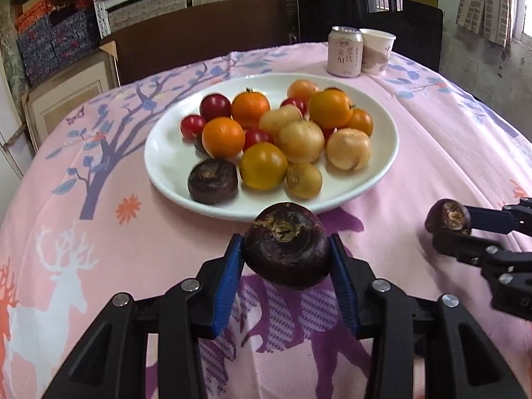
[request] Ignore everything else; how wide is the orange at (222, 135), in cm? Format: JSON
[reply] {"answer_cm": 3.7}
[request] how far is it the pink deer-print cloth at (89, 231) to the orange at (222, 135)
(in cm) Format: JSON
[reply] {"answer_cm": 16.8}
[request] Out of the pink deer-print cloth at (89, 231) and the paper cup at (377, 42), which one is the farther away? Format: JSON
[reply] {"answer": "paper cup"}
